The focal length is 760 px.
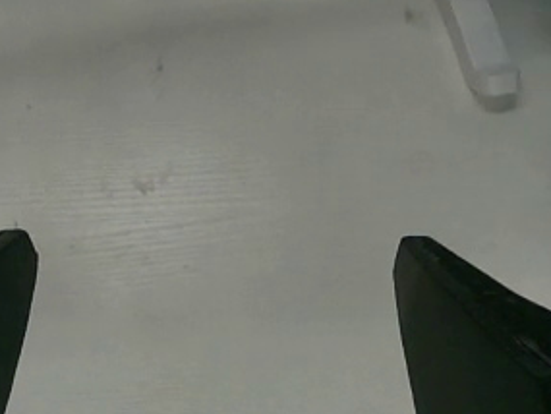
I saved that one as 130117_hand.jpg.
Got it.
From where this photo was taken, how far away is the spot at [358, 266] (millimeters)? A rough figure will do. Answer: 515
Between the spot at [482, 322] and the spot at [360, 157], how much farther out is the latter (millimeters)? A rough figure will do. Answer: 434
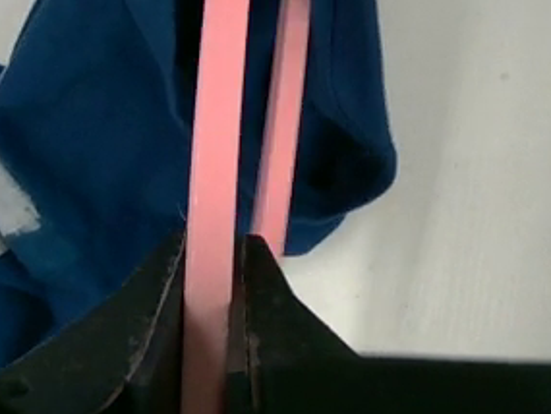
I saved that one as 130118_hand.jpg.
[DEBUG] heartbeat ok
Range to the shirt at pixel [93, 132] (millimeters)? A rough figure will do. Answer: 308
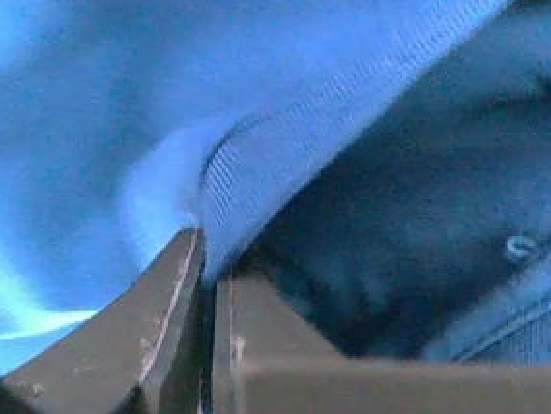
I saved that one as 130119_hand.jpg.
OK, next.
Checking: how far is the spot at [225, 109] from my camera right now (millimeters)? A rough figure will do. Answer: 168
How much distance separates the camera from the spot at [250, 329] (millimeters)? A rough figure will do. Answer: 96
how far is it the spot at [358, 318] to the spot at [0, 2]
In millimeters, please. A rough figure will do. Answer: 104
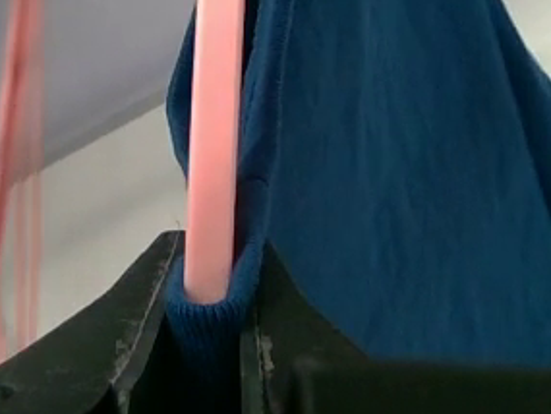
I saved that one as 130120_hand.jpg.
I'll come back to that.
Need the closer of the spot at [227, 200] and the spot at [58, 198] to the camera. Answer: spot at [227, 200]
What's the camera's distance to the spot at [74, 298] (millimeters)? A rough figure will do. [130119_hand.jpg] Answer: 193
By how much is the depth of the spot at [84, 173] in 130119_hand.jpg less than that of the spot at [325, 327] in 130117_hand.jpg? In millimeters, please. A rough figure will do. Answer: 322
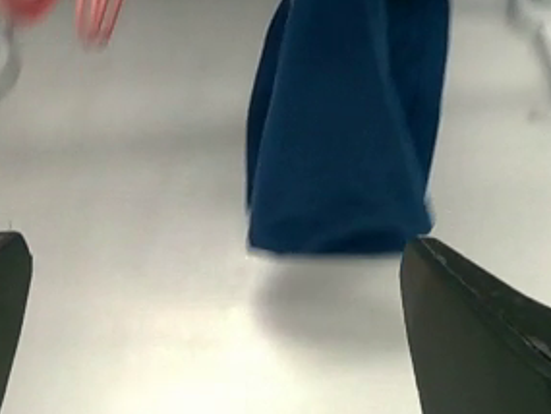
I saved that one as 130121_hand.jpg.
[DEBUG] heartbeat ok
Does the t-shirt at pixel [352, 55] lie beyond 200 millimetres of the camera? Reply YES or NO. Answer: YES
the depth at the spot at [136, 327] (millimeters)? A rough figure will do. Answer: 580
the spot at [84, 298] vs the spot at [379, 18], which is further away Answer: spot at [84, 298]
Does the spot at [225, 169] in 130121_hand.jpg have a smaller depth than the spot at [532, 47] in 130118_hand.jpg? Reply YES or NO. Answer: NO
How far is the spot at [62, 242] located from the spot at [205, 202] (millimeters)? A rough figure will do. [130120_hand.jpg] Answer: 733
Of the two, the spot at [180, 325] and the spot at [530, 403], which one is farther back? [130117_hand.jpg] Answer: spot at [180, 325]
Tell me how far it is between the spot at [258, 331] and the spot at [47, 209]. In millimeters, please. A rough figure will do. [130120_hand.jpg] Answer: 778
